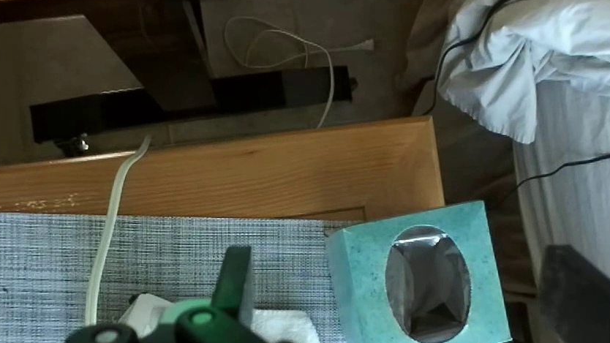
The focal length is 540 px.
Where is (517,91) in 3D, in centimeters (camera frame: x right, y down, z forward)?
(27.6, -10.3, 70.8)

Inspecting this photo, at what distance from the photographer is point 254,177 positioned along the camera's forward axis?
53.5 cm

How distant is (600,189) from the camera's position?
66.3 cm

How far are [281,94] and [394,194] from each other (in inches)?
23.32

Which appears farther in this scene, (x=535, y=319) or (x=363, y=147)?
(x=535, y=319)

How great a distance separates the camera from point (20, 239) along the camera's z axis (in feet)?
1.679

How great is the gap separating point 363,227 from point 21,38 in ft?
3.659

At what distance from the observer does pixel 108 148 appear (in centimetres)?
114.8

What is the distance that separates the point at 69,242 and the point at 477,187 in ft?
2.392

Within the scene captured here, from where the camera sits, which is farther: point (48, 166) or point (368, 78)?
point (368, 78)

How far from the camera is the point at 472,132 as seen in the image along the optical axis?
0.956m

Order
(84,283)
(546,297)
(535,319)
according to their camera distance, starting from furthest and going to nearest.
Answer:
(535,319)
(84,283)
(546,297)

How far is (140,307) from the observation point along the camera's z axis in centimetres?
44.8

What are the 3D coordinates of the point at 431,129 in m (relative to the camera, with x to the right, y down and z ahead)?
(0.127, -0.042, 0.545)

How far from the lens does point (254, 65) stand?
123.2cm

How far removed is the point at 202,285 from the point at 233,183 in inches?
4.16

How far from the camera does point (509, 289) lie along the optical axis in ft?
3.072

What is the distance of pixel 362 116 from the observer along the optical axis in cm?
121.6

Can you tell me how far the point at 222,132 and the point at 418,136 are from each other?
69.7 centimetres

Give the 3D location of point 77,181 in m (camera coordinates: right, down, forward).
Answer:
(-0.223, 0.010, 0.524)

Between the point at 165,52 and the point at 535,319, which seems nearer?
the point at 165,52

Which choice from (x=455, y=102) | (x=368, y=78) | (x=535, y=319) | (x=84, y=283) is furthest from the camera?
(x=368, y=78)

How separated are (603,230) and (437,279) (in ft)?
1.208
